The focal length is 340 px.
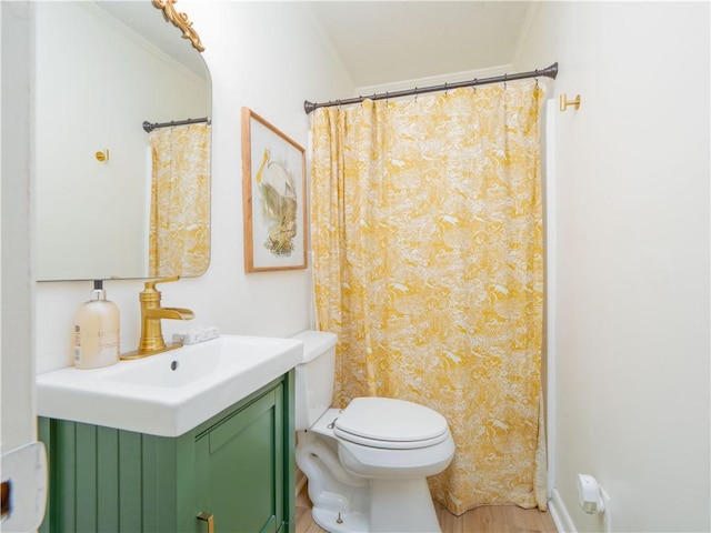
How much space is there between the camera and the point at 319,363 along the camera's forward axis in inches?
55.5

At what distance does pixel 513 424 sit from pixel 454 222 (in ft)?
3.19

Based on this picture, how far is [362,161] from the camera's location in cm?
171

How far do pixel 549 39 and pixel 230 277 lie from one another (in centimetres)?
177

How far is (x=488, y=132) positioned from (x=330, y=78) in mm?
1128

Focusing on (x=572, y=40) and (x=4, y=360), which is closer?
(x=4, y=360)

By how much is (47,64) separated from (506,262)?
162 cm

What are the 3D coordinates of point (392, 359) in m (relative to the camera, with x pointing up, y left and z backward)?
(-0.46, -0.19, -1.68)

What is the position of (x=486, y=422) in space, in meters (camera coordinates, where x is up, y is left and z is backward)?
(-0.73, -0.61, -1.57)

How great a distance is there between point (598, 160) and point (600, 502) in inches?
41.9

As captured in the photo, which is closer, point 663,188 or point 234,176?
point 663,188

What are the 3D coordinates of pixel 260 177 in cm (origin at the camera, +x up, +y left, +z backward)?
(37, 39, -139)

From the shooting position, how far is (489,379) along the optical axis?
1.56m

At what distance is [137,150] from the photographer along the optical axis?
88 centimetres

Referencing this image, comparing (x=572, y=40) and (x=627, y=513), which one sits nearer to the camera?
(x=627, y=513)

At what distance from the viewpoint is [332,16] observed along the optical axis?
1.85m

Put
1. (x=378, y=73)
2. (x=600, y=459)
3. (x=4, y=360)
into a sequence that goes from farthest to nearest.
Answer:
(x=378, y=73) > (x=600, y=459) > (x=4, y=360)

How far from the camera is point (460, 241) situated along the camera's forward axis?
1587 millimetres

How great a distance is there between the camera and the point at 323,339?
1520mm

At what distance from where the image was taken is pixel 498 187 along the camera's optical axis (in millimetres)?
1551

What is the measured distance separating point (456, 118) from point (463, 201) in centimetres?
40

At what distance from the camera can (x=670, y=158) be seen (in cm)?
72

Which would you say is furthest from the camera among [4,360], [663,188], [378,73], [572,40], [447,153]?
[378,73]
